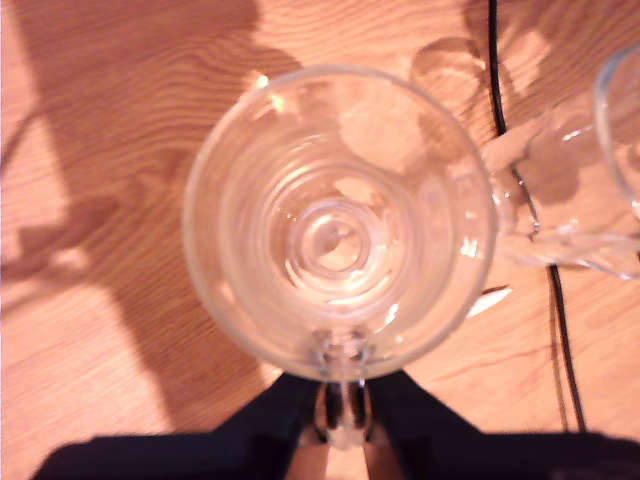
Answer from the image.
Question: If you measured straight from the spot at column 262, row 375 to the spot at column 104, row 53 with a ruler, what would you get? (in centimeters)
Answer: 17.3 cm

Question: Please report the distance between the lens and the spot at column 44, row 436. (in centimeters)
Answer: 21.1 cm

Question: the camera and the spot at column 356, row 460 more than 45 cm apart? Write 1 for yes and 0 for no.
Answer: 0

